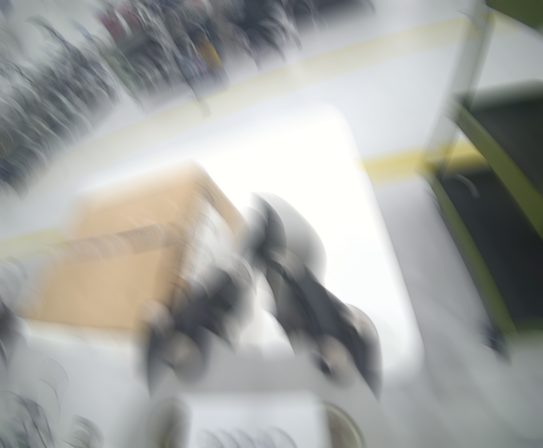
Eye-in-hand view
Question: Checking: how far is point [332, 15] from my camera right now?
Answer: Around 2.64 m.

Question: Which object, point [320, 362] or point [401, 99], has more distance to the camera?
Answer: Point [401, 99].

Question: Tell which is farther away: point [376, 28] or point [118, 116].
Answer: I'd go with point [118, 116].

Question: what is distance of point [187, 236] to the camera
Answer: Estimated at 0.28 m.

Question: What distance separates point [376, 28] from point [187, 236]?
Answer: It's about 3.03 m.

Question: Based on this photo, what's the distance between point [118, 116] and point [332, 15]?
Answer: approx 3.74 m

